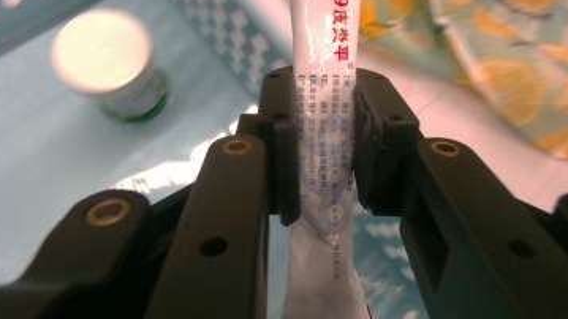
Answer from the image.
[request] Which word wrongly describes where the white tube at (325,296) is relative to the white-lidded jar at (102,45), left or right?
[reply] Left
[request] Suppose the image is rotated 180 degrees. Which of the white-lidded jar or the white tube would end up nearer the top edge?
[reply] The white tube
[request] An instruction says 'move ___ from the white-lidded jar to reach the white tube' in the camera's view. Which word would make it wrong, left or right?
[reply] Left
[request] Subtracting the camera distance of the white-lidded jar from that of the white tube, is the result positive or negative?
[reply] Negative
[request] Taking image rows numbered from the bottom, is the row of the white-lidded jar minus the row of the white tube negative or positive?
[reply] Positive
